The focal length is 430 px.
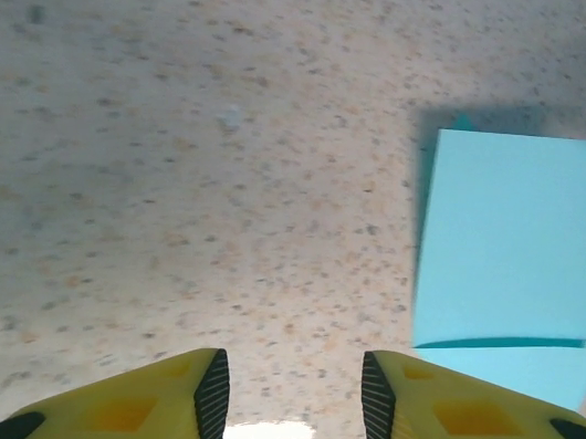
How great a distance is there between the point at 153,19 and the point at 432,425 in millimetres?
136

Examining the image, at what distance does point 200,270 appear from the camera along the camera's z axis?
148 millimetres

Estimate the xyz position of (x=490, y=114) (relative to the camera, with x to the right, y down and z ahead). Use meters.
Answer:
(0.095, -0.051, 0.207)

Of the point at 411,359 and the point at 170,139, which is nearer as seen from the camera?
the point at 411,359

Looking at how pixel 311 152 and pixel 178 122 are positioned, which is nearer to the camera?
pixel 178 122

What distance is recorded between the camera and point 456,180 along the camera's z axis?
18.8cm

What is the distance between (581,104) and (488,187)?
10.0cm

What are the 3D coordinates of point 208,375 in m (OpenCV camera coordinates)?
(-0.015, 0.028, 0.077)

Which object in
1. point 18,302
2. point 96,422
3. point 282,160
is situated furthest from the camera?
point 282,160

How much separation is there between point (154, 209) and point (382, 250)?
94 millimetres

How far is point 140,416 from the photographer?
0.232 feet

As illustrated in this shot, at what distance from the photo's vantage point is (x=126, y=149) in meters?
0.14

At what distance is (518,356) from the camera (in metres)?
0.21

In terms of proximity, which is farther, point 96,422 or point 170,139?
point 170,139

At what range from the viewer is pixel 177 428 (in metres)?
0.06

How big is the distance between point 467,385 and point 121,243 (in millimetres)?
107

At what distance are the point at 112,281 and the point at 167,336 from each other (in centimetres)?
2.6

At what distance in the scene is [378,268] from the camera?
182 millimetres

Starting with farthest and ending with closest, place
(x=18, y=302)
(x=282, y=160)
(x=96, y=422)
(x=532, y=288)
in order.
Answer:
(x=532, y=288), (x=282, y=160), (x=18, y=302), (x=96, y=422)

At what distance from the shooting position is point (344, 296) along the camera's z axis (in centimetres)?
17.5

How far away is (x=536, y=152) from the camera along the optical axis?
0.19m

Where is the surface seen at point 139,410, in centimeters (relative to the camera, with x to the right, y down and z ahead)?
(-2.5, 3.1, 7.1)

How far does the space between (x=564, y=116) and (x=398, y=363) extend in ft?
0.70
